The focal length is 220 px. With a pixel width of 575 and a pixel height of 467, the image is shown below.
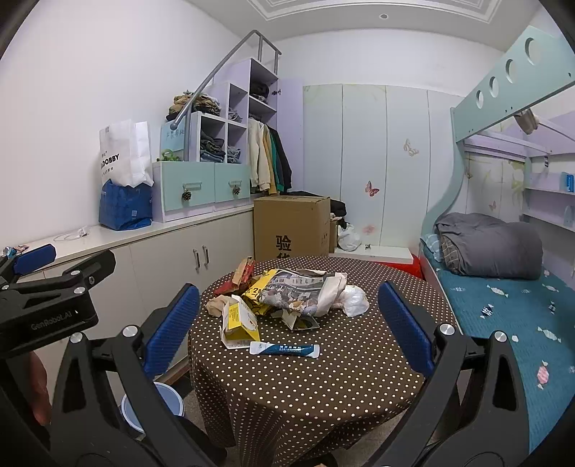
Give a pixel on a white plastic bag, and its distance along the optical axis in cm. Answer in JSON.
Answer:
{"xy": [353, 300], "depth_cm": 40.0}

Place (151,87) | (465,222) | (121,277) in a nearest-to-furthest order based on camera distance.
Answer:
(121,277) → (151,87) → (465,222)

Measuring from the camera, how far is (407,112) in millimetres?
1475

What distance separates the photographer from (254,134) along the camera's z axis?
1509mm

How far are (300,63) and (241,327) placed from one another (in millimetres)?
2334

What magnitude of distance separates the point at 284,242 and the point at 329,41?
2020 mm

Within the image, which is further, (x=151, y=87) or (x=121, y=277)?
(x=151, y=87)

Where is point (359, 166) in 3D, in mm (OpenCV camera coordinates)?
(609, -564, 1753)

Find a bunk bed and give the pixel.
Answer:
[503,305]

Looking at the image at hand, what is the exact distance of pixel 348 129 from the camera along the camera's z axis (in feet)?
5.636

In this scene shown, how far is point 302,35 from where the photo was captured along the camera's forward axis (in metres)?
1.633

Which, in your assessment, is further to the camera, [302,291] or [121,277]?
[121,277]

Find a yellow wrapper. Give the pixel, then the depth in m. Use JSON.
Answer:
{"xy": [258, 288], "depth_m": 0.399}

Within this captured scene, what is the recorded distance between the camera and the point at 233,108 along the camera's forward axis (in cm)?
145.6

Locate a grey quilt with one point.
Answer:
(488, 250)

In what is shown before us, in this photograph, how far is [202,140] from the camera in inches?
44.29

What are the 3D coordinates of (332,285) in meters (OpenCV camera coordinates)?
(0.074, 0.087, 0.356)

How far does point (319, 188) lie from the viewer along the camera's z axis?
1.928m

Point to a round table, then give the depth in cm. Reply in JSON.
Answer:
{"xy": [306, 388], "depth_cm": 23.0}

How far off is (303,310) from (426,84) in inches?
83.59

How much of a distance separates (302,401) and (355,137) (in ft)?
6.236

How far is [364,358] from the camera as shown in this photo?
0.907 feet

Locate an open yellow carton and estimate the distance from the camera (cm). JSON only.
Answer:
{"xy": [239, 323], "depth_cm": 29.7}
